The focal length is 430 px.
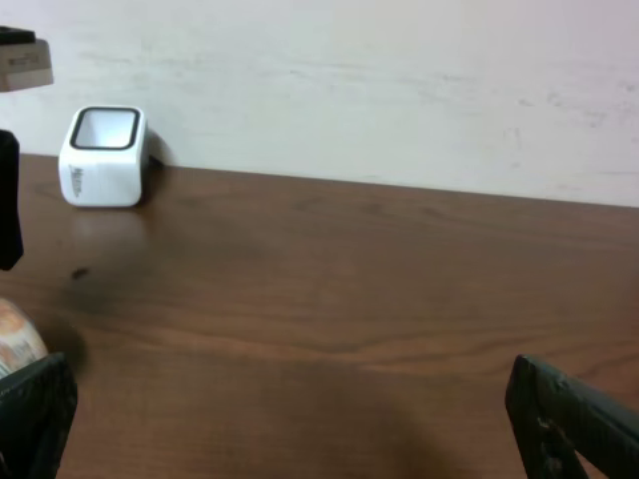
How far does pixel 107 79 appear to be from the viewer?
1.786 feet

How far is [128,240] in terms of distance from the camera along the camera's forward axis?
0.433 m

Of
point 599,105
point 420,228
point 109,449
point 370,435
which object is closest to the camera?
point 109,449

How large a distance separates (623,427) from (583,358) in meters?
0.347

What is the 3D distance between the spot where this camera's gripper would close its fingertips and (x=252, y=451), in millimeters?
189

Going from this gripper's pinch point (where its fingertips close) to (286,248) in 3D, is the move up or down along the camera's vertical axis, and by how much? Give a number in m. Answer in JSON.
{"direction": "up", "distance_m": 0.025}

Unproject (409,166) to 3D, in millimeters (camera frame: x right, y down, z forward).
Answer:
(123, -100, 609)

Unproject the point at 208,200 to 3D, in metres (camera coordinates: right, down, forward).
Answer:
(-0.139, -0.049, 0.528)

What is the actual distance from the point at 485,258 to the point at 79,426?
407mm

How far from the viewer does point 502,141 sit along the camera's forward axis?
59.0cm

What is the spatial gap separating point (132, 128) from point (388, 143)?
32.8 centimetres

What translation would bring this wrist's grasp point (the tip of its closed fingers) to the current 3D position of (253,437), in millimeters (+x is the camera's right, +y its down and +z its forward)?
(-33, 88, 170)

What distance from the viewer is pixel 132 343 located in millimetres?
315

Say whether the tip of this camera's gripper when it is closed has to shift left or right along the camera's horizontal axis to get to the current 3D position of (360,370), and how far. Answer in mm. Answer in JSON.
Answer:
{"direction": "right", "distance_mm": 37}

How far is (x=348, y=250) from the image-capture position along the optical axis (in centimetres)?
46.2

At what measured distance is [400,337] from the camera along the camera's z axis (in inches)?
14.08

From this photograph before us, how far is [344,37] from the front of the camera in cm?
52.4

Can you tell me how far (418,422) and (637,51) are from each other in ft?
1.715

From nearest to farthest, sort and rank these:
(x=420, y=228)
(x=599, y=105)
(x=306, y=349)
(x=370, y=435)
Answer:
1. (x=370, y=435)
2. (x=306, y=349)
3. (x=420, y=228)
4. (x=599, y=105)

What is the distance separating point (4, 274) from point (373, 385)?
331mm

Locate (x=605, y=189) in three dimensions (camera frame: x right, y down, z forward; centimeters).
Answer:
(39.4, -6.9, 62.7)

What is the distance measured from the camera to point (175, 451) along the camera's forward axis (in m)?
0.250

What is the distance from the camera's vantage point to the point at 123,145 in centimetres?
48.1

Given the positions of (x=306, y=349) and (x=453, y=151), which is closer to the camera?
(x=306, y=349)

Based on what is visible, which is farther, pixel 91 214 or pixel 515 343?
pixel 91 214

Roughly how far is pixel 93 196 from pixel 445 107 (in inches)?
17.50
